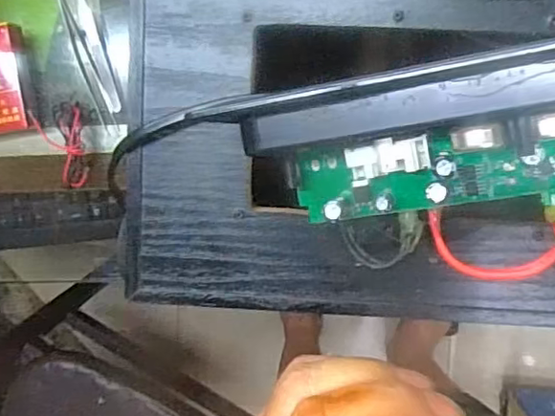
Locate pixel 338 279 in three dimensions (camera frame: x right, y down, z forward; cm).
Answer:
(2.5, 2.9, 24.0)

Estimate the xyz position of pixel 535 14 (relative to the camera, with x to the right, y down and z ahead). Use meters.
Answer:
(0.098, -0.073, 0.214)

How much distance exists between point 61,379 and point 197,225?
2.362ft

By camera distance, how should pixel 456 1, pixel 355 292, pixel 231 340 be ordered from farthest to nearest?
pixel 231 340
pixel 355 292
pixel 456 1

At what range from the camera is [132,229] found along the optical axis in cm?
24.6

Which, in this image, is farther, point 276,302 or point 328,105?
point 276,302

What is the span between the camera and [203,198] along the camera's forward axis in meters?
0.241

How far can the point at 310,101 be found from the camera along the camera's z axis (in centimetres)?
18.0

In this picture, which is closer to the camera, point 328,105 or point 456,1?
point 328,105

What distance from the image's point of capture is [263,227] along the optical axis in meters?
0.240

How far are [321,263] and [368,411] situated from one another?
5.9cm

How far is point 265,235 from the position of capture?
24.0 cm

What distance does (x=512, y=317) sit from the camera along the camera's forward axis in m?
0.234

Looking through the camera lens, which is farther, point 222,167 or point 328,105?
point 222,167

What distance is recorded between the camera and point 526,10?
21.4 centimetres

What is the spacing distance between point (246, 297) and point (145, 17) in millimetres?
120

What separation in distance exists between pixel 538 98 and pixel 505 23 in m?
0.075

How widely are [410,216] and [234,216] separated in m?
0.070

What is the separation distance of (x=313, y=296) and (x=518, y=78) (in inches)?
4.81

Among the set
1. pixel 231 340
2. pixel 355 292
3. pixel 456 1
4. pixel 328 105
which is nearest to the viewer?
pixel 328 105

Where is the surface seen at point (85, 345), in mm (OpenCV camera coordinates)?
(-329, 236, 1051)

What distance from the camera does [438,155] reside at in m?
0.190

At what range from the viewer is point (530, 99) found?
0.156 meters
